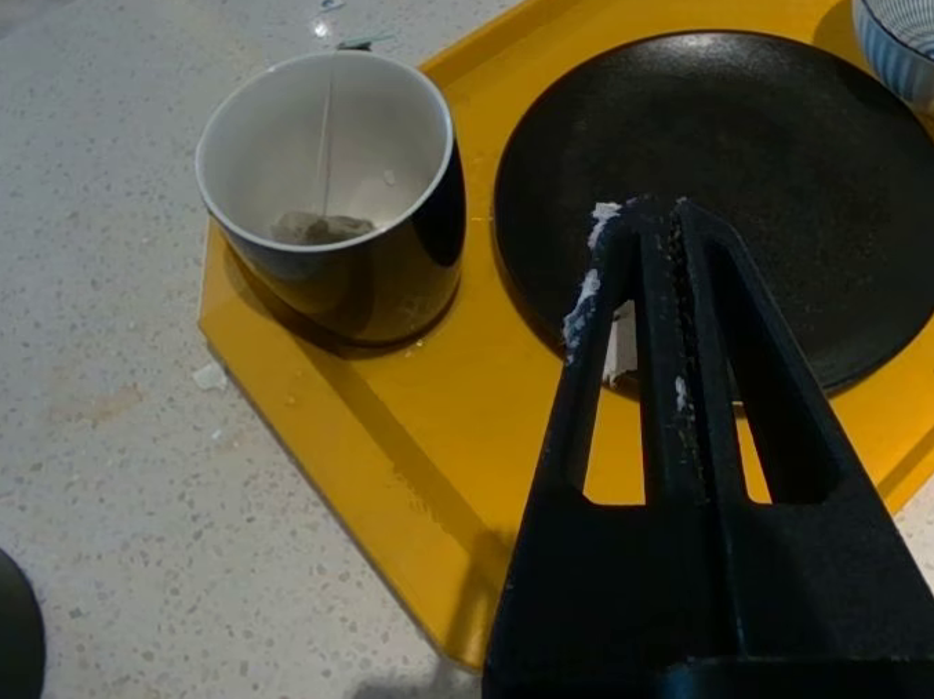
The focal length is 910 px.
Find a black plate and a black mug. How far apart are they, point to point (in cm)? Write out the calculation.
Black plate: at (726, 117), depth ≈ 44.1 cm
Black mug: at (327, 149), depth ≈ 36.0 cm
Offset in the image plane ≈ 17.4 cm
Depth offset = 44.1 − 36.0 = 8.1 cm
Straight-line distance = √(offset in the image plane² + depth offset²) = √(17.4² + 8.1²) = 19.2 cm
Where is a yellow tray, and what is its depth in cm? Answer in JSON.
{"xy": [407, 425], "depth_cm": 36.2}
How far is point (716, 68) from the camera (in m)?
0.453
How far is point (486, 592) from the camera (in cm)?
30.2
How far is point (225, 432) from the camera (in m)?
0.366
